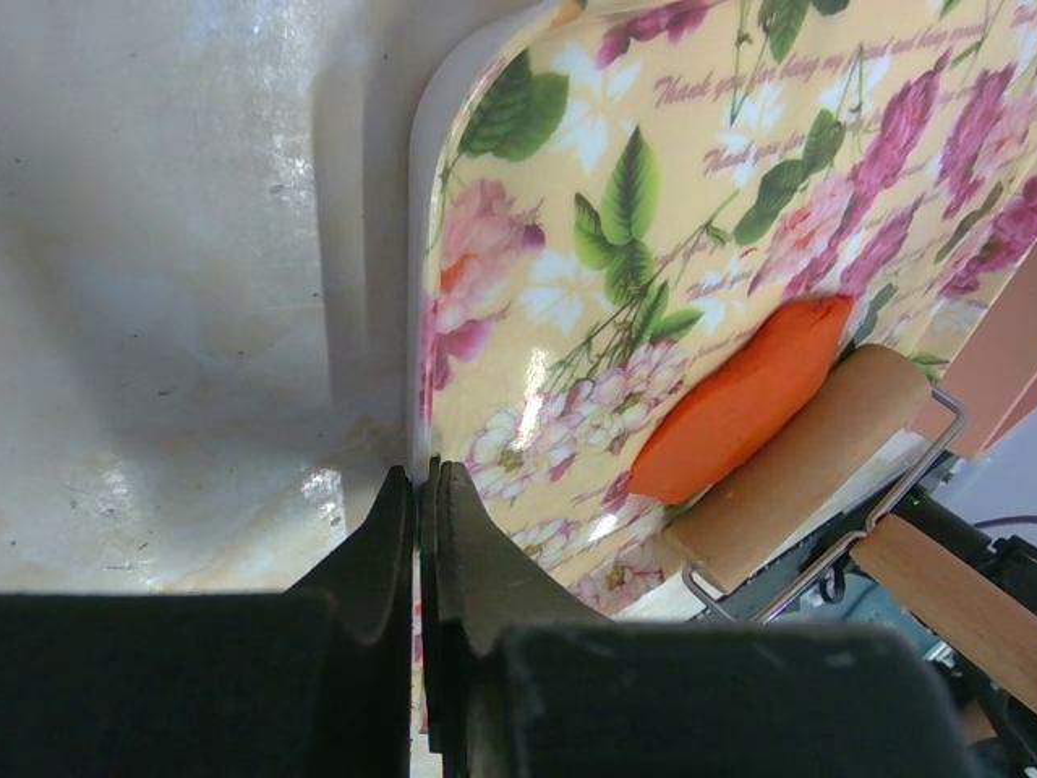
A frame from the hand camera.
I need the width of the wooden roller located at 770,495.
It measures about 2.8 cm.
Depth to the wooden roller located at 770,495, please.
Somewhere near 25.2 cm.
